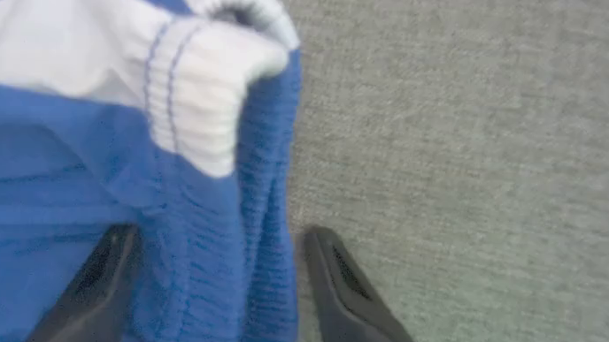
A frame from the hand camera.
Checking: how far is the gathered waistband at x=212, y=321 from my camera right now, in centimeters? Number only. 8.6
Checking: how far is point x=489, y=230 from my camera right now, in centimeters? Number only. 9.9
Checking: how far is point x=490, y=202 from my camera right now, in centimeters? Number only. 9.9
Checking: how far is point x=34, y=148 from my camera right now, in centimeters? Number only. 8.7
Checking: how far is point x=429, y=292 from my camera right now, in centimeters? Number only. 9.7
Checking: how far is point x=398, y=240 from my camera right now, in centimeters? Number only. 9.9
